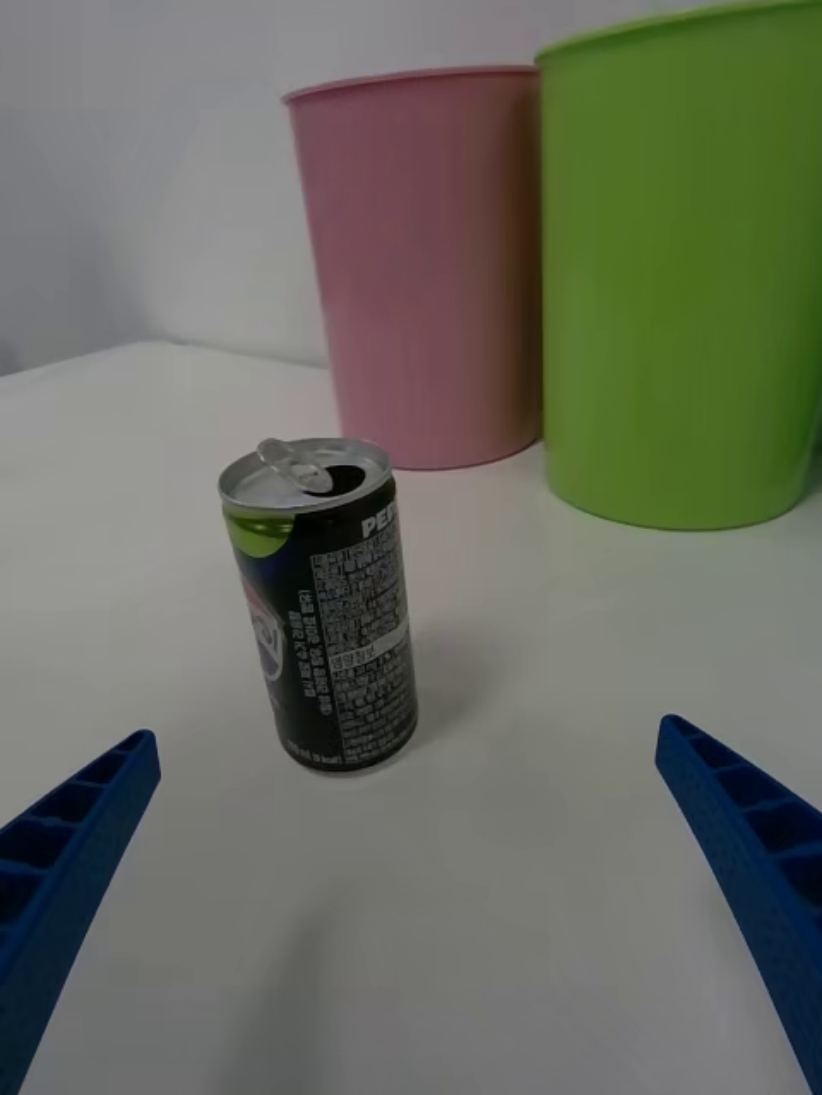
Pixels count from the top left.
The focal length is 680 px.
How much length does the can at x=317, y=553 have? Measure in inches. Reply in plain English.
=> The estimate for the length of the can at x=317, y=553 is 4.4 inches.
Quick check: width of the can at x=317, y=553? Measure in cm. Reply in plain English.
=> In reality, the can at x=317, y=553 is 4.7 centimeters wide.
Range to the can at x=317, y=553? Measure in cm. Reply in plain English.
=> From the lens, the can at x=317, y=553 is about 18.6 centimeters away.
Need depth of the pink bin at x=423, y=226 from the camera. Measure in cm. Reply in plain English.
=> Along the camera's viewing axis, the pink bin at x=423, y=226 is 36.8 centimeters out.
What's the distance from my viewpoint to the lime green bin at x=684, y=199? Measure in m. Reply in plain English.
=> From the viewpoint of this photo, the lime green bin at x=684, y=199 is 0.276 meters away.
